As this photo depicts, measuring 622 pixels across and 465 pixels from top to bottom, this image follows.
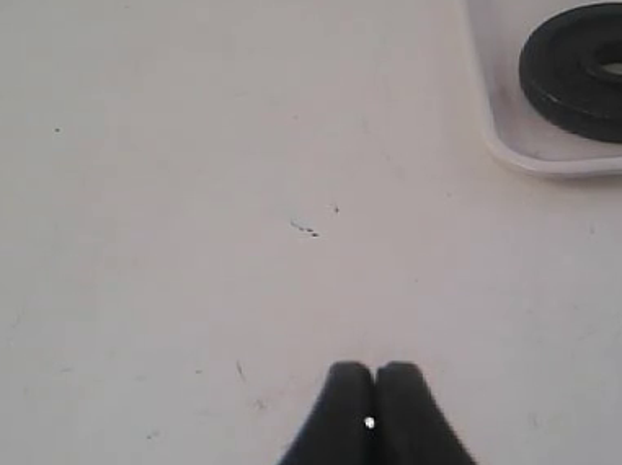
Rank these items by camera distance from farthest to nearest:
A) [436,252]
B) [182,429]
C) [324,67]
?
[324,67], [436,252], [182,429]

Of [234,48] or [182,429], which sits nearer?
[182,429]

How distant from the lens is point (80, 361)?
0.293 metres

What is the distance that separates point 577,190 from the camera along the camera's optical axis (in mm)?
324

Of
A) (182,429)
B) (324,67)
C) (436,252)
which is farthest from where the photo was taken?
(324,67)

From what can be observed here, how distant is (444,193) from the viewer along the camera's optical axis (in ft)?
1.085

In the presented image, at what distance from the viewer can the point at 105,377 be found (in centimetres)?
28.7

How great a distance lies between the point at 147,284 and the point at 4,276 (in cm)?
5.8

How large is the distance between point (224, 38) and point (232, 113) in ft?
0.220

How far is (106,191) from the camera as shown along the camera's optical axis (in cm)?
35.3

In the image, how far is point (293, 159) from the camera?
35.5 centimetres

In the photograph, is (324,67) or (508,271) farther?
(324,67)

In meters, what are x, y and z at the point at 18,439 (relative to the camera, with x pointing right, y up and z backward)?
(-0.095, -0.068, -0.275)

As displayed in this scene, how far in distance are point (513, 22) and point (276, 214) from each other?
0.176 metres

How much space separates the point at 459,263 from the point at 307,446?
0.219 m

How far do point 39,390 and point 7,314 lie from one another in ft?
0.131

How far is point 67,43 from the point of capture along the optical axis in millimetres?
440

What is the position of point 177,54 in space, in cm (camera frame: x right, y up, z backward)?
(-7.0, 9.3, -42.4)

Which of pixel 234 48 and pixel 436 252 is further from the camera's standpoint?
pixel 234 48

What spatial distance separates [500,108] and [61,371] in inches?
8.53

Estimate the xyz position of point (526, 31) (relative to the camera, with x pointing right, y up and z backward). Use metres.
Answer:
(0.110, 0.103, -0.404)

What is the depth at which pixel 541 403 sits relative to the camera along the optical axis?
0.260 m

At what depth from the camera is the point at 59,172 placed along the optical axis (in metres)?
0.365
